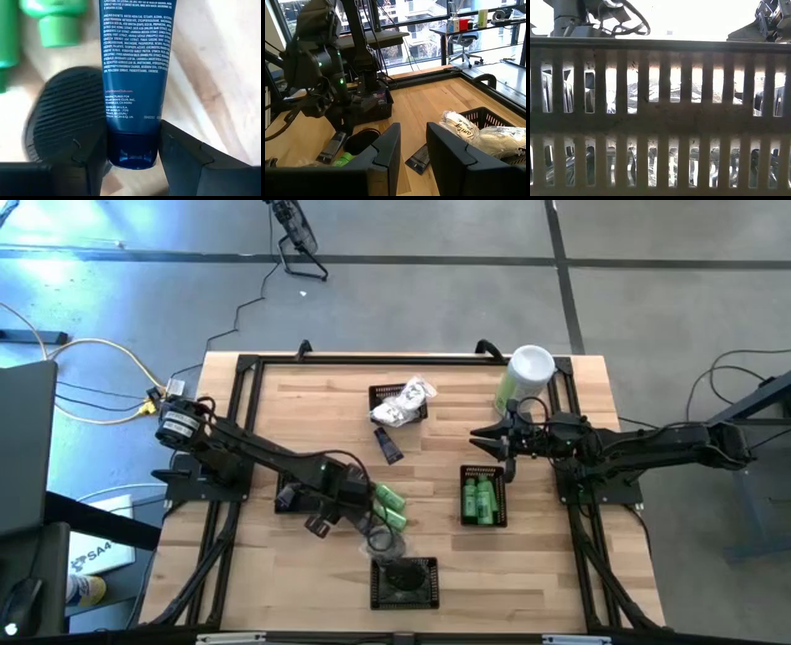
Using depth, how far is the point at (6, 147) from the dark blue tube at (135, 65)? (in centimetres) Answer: Roughly 13.2 cm.
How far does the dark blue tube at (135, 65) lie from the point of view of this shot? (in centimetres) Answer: Roughly 8.3 cm.
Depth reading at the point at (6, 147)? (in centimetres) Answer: Roughly 13.8 cm.
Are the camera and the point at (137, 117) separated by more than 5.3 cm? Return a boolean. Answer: True
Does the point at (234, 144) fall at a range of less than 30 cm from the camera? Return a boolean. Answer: True
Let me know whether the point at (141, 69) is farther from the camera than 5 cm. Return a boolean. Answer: True
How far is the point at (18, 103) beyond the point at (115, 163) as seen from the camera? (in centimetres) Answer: Roughly 3.9 cm.
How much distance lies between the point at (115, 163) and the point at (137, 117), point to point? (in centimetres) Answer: Roughly 2.7 cm.
